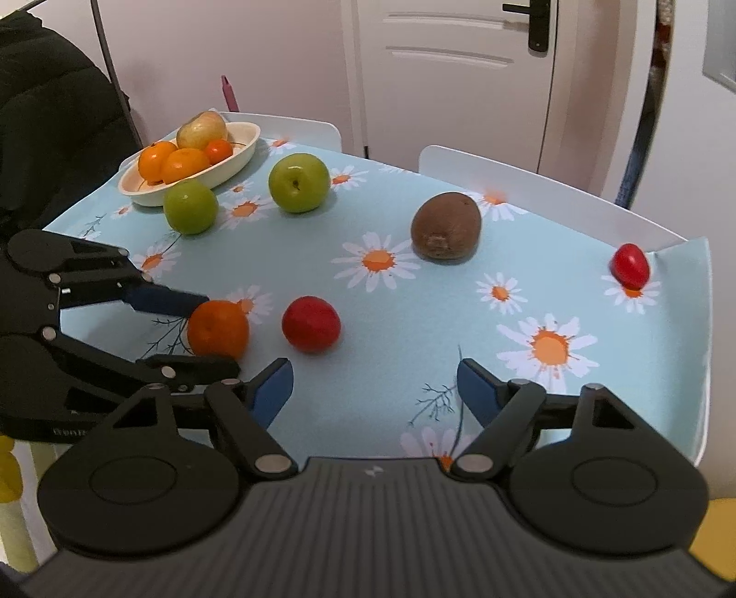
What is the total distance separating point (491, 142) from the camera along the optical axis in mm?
1090

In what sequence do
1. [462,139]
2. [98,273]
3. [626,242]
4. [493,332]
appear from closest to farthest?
[98,273] < [493,332] < [626,242] < [462,139]

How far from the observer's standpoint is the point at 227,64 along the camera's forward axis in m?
0.82

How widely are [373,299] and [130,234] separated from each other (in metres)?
0.28

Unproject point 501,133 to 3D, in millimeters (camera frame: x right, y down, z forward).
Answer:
(439, -527, 1044)

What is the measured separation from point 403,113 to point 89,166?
3.627 feet

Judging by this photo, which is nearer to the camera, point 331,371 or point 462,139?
point 331,371

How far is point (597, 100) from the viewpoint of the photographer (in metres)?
0.76

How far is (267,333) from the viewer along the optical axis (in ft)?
0.68

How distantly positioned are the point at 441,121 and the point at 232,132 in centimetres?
94.5

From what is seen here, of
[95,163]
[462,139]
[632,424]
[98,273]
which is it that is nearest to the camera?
[632,424]

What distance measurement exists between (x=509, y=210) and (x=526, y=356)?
5.79 inches

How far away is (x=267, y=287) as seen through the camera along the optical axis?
0.23 metres

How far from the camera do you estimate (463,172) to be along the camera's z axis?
0.30 meters

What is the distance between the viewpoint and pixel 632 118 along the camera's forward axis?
0.22 metres

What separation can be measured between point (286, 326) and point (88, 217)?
0.41m

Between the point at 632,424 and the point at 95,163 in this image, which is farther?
the point at 95,163

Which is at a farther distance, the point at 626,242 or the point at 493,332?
the point at 626,242

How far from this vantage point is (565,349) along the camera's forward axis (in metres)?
0.18

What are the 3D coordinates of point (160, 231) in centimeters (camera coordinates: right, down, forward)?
(-22.0, -5.7, 30.2)

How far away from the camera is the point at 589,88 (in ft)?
2.44

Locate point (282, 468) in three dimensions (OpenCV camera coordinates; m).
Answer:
(-0.017, 0.034, 0.057)

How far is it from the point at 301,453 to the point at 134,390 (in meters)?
0.09
